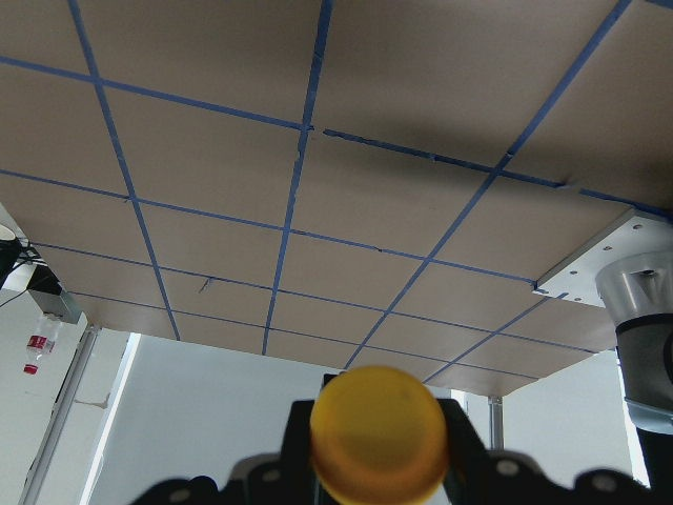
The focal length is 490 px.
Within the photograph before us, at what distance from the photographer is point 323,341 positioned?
1.25 metres

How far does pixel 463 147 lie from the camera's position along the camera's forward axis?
0.57m

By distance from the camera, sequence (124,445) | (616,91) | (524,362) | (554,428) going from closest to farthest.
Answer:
1. (616,91)
2. (524,362)
3. (124,445)
4. (554,428)

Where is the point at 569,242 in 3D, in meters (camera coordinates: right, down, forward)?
(0.339, -0.015, 0.719)

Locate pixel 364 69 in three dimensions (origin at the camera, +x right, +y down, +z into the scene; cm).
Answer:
(2.6, -18.5, 49.6)

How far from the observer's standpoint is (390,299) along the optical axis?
0.97 m

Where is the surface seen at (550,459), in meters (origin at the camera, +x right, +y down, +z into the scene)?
(0.837, 0.817, 1.929)

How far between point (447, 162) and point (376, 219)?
162mm

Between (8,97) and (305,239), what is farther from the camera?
(305,239)

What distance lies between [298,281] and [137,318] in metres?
0.57

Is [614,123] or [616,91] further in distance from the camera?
[614,123]

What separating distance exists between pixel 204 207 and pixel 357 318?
0.46 metres

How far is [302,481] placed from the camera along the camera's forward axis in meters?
0.12

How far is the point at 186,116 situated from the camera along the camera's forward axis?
0.59 m

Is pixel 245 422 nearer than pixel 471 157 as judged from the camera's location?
No

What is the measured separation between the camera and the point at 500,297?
903 mm

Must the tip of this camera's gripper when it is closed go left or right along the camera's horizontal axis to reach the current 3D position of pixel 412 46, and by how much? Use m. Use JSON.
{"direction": "right", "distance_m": 0.059}

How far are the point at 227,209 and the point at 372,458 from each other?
0.66 m

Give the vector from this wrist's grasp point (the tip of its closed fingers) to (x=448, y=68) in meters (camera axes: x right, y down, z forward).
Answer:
(0.096, -0.239, 0.322)

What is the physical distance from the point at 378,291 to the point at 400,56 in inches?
21.43

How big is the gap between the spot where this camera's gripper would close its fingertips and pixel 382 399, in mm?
25

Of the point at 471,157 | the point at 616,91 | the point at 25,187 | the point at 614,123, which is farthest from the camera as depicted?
the point at 25,187

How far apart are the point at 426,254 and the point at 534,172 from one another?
248 millimetres

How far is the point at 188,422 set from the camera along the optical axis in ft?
5.80

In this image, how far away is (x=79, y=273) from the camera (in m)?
1.06

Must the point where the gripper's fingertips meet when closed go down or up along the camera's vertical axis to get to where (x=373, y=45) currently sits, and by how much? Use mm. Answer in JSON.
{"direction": "up", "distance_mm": 256}

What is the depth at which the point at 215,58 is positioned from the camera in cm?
50.6
